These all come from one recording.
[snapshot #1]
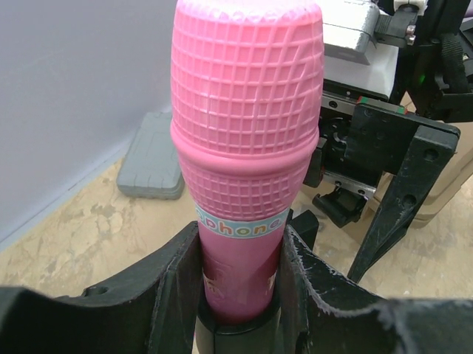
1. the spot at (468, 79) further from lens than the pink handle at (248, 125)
yes
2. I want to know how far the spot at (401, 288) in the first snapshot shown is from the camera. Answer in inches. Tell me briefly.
Depth: 19.1 inches.
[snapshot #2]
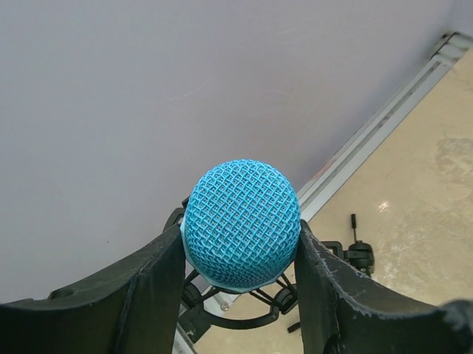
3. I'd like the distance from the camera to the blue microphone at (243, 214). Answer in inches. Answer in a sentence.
It's about 4.3 inches away.
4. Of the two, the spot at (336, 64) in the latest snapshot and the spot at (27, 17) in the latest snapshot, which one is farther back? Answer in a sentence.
The spot at (336, 64) in the latest snapshot is further.
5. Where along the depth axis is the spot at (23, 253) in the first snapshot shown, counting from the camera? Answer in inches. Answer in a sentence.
It's roughly 22.4 inches from the lens.
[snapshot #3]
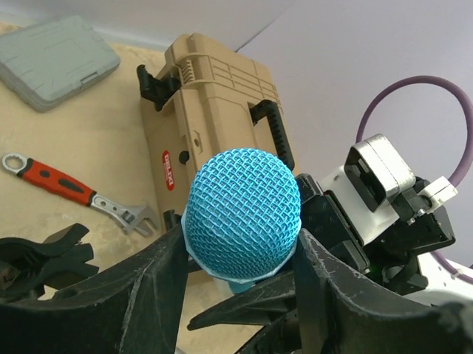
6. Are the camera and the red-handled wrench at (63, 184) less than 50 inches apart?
yes
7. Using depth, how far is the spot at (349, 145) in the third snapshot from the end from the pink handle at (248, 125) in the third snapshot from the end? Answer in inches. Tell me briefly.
Roughly 6.0 inches.
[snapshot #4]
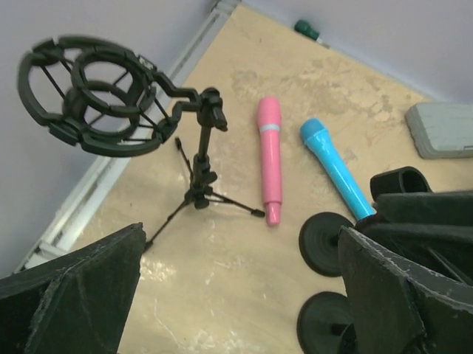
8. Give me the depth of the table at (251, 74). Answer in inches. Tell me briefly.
Around 25.5 inches.
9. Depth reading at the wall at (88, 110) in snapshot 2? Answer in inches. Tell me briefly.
9.6 inches, roughly.
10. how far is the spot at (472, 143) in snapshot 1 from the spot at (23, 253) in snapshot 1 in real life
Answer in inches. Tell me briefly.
roughly 28.1 inches
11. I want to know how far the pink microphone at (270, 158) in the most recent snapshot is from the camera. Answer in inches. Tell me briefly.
Depth: 21.3 inches.
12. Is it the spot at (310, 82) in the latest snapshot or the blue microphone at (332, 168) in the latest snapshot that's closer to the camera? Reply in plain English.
The blue microphone at (332, 168) in the latest snapshot, I think.
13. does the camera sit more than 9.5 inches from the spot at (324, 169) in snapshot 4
yes
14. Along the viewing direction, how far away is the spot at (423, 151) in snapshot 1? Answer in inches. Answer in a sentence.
Its depth is about 6.8 inches.
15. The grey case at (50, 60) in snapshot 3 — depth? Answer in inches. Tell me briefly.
Roughly 21.4 inches.
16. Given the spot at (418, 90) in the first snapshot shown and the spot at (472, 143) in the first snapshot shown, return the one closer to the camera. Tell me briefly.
the spot at (418, 90) in the first snapshot shown
